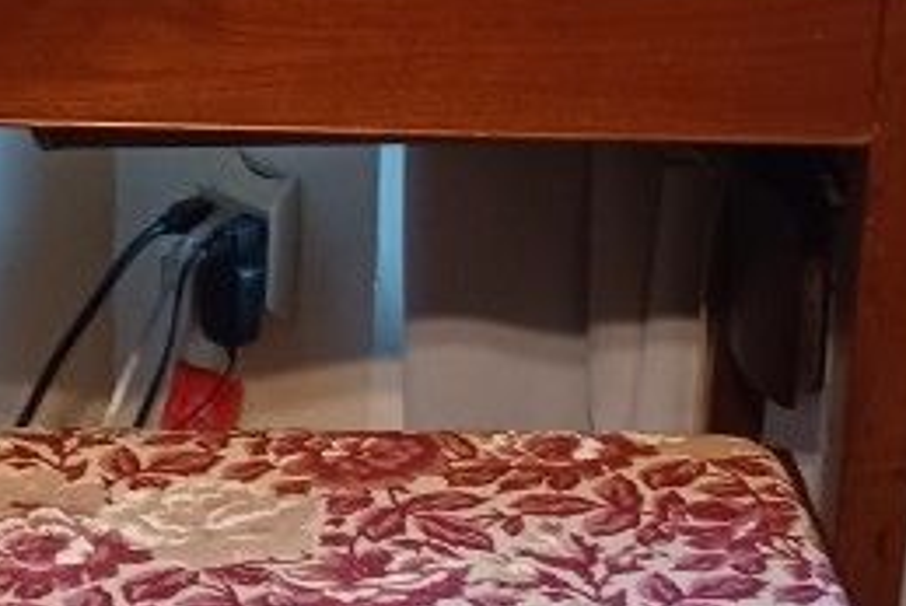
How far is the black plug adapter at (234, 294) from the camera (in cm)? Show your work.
Edge pixels: (235, 207), (232, 362)
Physical size ≈ 11.8 cm
Size in pixels = √((235 - 232)² + (362 - 207)²) = 155 px
Focal length ≈ 2390 px
Distance = focal length × physical size / size in pixels = 2390 × 11.8 / 155 = 181.9 cm
